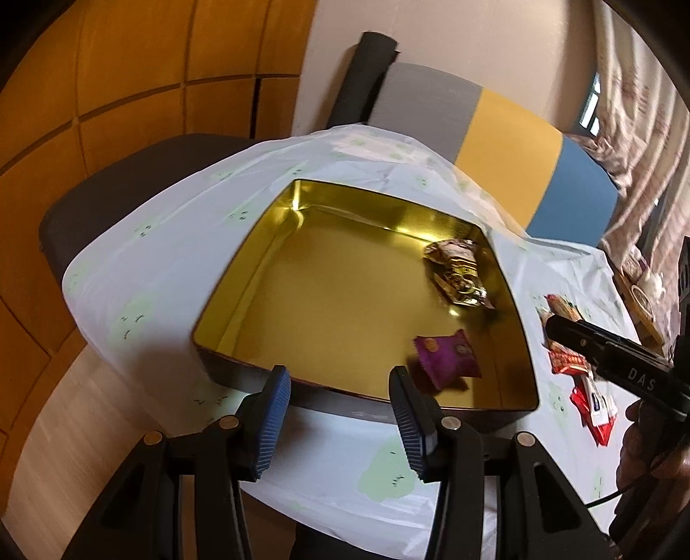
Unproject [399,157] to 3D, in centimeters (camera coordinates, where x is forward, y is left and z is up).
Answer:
(68.4, -18.0, 42.4)

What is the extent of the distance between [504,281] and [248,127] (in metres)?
1.19

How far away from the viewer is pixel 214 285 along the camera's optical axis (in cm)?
25.2

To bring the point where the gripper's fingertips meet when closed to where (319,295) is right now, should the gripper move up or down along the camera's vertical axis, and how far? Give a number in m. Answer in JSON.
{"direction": "up", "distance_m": 0.040}

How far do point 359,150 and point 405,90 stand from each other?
48.6 cm

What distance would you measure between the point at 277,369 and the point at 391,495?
14.0cm

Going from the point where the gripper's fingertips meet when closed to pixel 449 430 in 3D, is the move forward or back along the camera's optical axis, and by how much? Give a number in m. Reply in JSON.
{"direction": "back", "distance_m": 0.060}

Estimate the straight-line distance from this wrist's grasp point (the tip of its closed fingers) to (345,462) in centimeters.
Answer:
9.1

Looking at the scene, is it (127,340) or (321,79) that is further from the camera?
(321,79)

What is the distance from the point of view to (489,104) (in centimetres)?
67.2

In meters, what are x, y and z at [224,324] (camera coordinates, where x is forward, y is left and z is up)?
(0.215, 0.099, -0.020)

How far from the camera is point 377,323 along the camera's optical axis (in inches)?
10.21

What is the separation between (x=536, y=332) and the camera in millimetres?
303

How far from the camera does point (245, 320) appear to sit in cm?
23.2

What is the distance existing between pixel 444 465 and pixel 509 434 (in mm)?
211

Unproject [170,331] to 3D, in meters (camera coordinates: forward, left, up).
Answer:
(0.208, 0.155, -0.028)

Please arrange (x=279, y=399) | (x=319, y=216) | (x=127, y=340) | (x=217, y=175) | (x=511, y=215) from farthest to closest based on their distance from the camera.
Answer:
(x=511, y=215)
(x=217, y=175)
(x=319, y=216)
(x=127, y=340)
(x=279, y=399)

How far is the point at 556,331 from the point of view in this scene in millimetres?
138

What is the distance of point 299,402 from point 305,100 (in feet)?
5.03

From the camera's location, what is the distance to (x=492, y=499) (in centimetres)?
15.6

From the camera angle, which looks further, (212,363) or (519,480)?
(212,363)

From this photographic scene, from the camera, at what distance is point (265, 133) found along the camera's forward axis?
1.09 meters

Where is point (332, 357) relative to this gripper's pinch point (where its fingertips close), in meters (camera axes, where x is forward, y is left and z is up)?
(0.096, 0.005, -0.015)

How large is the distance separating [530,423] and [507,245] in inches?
14.28

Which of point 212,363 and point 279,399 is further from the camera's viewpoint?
point 212,363

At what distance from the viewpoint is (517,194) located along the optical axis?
2.632 feet

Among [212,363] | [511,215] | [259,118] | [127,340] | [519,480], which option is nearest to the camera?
[519,480]
